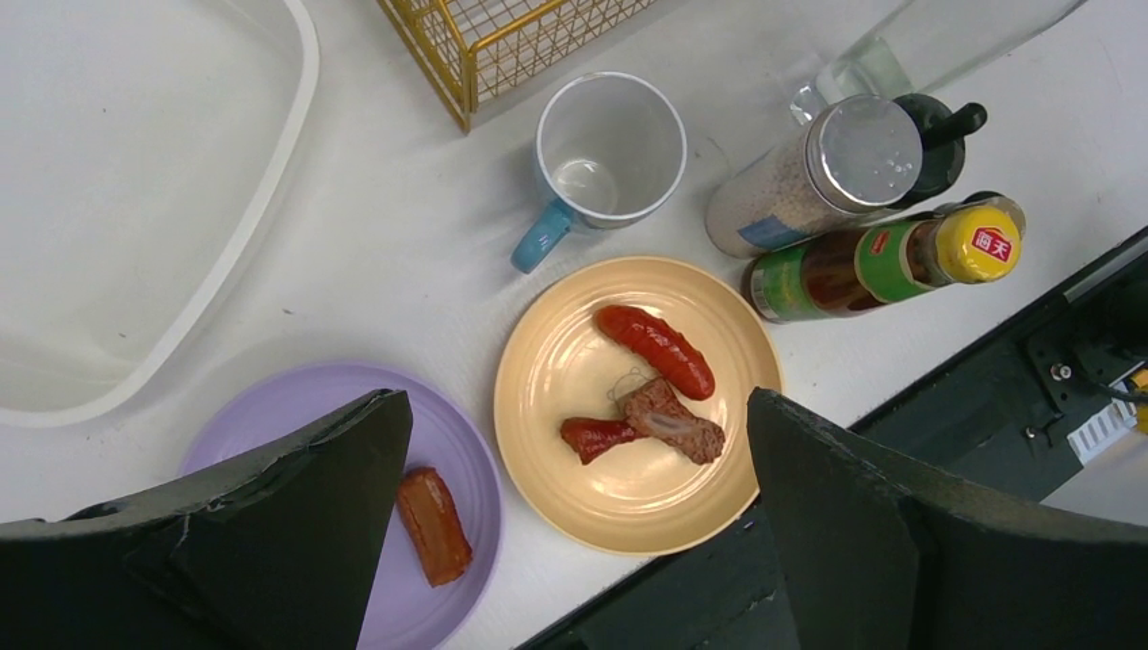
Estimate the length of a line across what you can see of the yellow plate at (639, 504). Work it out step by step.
True size ≈ 19.8 cm
Opposite edges: (601, 549), (666, 258)
Size in pixels = √((666 - 601)² + (549 - 258)²) = 298 px
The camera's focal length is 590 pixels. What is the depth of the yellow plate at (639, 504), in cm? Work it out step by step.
Depth = focal length × true size / size in pixels = 590 × 19.8 / 298 = 39.2 cm
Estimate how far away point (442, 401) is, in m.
0.375
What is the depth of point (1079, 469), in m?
0.473
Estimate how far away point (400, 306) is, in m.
0.394
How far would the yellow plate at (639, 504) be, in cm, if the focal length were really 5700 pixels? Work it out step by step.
Depth = focal length × true size / size in pixels = 5700 × 19.8 / 298 = 378.7 cm
